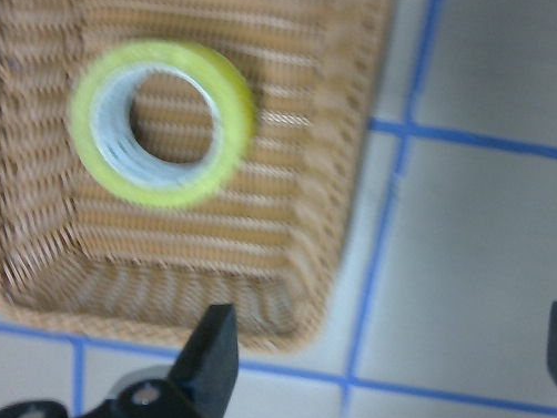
fingertip-to-tape at <147, 180> lateral offset (cm; positive means right): -16.3
the tape at <147, 180> forward separation from the jaw tips along the gripper's pointing direction (cm): 20.9
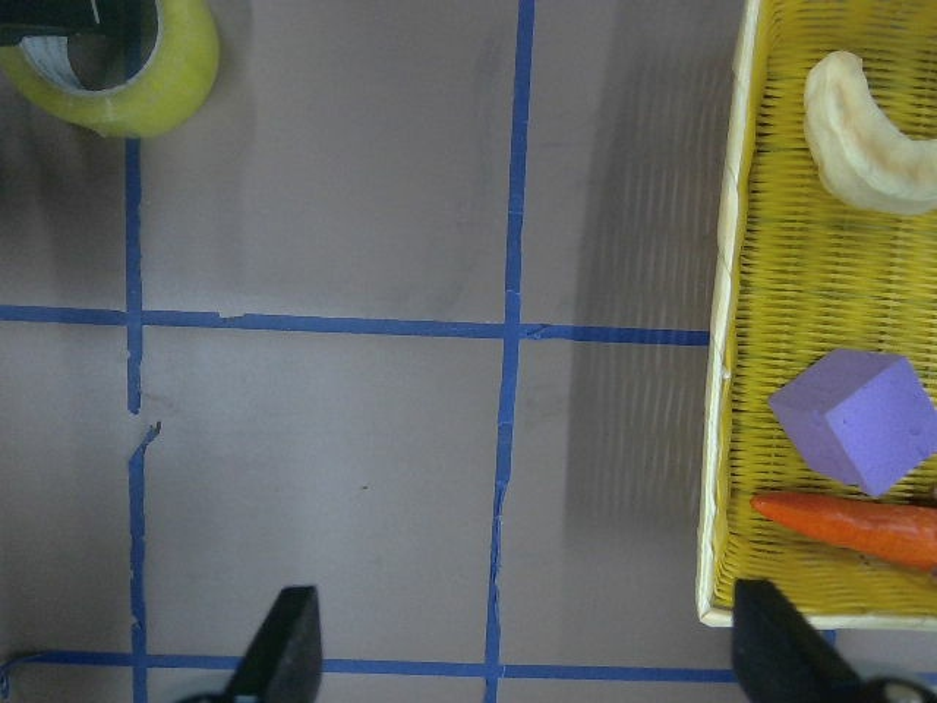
fingertip-to-tape at <157, 98> lateral offset (cm; use signs: + is right): -19.2
the tape at <157, 98> forward separation from the jaw tips along the gripper's pointing direction (cm): 24.1
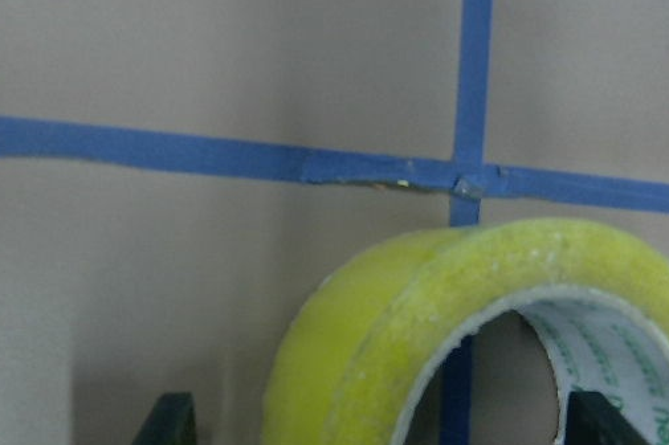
fingertip-to-tape at <624, 327> lateral offset (cm; positive means right): +5.8
